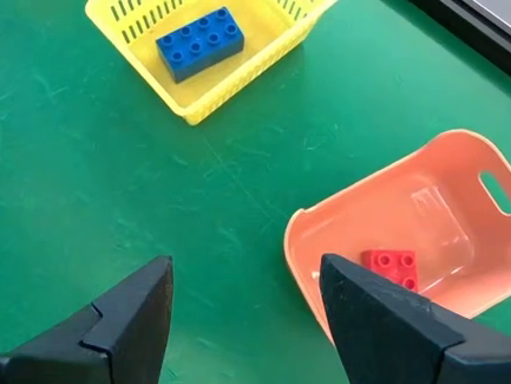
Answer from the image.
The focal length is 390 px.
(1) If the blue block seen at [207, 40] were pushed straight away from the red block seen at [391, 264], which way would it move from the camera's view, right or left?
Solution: left
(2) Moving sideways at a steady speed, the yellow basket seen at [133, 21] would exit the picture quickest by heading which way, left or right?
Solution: left
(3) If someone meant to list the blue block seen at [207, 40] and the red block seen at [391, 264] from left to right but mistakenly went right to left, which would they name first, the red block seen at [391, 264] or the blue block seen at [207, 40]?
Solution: the red block
